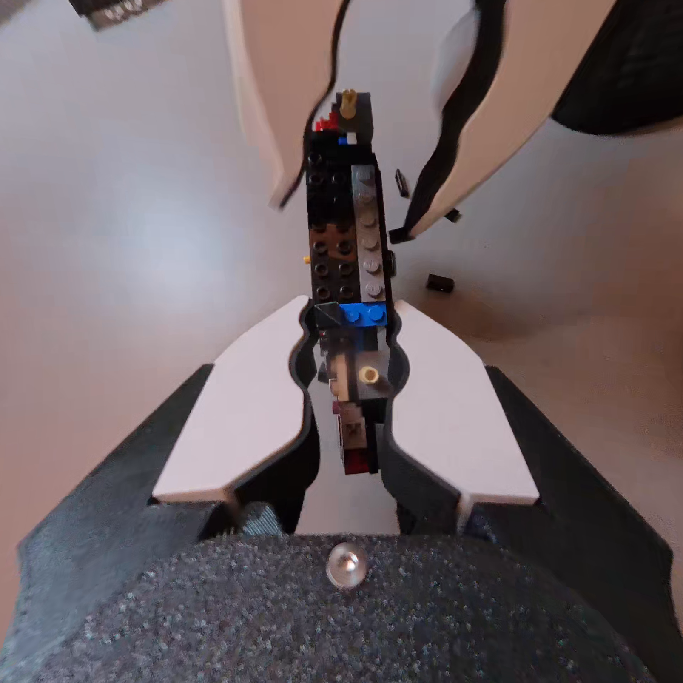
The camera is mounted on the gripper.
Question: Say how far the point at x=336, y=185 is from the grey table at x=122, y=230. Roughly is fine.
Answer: 188 mm

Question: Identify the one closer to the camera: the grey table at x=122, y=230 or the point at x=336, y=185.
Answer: The point at x=336, y=185

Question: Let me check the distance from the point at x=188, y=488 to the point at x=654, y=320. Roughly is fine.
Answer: 267 mm

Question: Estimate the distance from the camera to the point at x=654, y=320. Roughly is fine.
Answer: 205 mm

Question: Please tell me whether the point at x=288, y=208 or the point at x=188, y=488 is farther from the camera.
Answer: The point at x=288, y=208

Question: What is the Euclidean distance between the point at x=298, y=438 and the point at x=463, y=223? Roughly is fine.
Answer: 203 mm

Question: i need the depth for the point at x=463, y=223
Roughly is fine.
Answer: 224 mm

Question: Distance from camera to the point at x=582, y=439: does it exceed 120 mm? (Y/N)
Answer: Y

